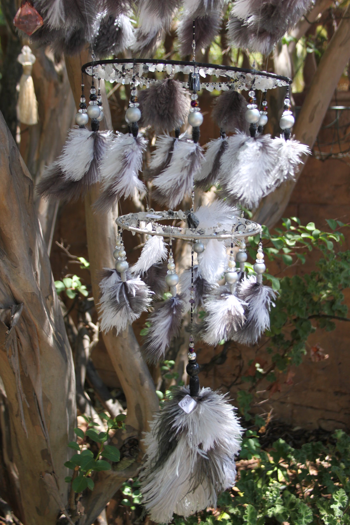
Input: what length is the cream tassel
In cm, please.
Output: 14.0 centimeters
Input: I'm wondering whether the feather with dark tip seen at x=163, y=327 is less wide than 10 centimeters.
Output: yes
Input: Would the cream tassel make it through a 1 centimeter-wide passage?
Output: no
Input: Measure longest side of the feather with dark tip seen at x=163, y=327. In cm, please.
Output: 10.3 centimeters
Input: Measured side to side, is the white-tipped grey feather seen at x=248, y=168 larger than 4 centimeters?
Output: yes
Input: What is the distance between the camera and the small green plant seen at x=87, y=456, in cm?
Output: 112.4 centimeters
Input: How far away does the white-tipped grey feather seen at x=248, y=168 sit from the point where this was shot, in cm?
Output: 83.5 centimeters
